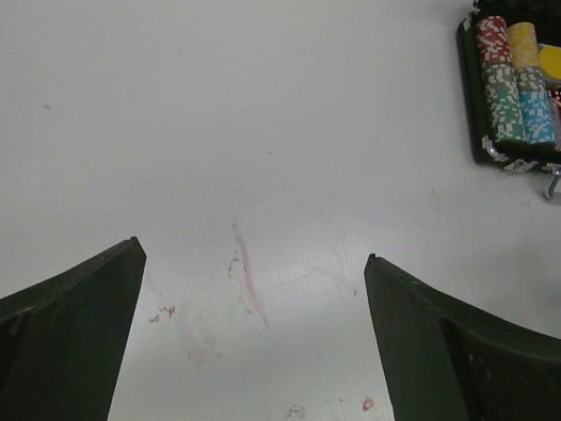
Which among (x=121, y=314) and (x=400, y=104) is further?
(x=400, y=104)

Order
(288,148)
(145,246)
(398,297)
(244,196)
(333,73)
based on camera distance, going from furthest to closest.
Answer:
1. (333,73)
2. (288,148)
3. (244,196)
4. (145,246)
5. (398,297)

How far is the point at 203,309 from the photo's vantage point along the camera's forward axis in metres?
0.387

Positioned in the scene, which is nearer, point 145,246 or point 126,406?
point 126,406

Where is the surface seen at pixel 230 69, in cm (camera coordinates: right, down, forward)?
(-5.6, -15.8, 46.9)

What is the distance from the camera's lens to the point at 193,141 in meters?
0.432

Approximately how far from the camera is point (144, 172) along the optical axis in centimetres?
40.9

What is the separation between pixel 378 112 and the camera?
0.505 metres

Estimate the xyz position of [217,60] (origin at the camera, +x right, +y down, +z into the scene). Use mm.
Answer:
(-72, -169, 468)

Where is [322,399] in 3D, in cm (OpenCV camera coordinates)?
(4.0, 17.8, 39.2)

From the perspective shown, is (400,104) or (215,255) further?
(400,104)

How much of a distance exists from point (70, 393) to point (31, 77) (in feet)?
1.348

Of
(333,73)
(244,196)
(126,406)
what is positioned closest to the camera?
(126,406)

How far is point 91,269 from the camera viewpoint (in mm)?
117

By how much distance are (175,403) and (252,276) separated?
13.2 cm

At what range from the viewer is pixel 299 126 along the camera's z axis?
471 millimetres

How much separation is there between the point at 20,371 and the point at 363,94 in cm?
48.7

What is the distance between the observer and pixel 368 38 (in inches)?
21.05

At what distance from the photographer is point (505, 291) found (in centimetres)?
48.1

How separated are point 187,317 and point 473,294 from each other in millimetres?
313

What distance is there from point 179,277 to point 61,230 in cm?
11.6

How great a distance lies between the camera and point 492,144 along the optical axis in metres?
0.497

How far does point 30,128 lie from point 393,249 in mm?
389
